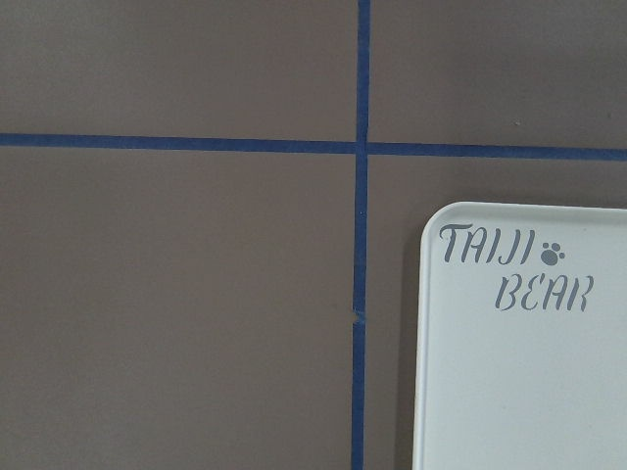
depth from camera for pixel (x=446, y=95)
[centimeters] Around 36.9 centimeters.
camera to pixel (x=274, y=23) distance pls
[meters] Roughly 0.364 meters.
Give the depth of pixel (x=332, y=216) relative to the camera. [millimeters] About 365 millimeters from the camera.
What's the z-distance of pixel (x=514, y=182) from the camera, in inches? 14.6 inches from the camera.
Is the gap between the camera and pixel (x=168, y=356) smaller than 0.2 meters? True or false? False.
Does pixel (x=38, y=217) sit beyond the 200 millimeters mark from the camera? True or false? True.
